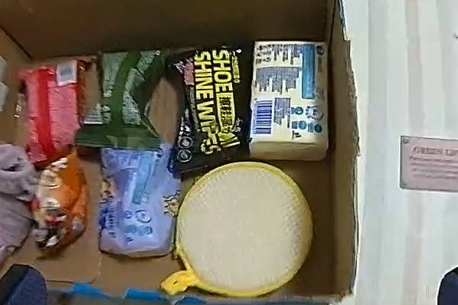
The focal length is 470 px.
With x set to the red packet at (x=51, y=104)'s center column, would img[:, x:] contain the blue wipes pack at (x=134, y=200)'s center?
yes
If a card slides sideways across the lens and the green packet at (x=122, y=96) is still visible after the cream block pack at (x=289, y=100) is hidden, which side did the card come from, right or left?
right
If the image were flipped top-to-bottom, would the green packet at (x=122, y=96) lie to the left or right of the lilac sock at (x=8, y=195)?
right
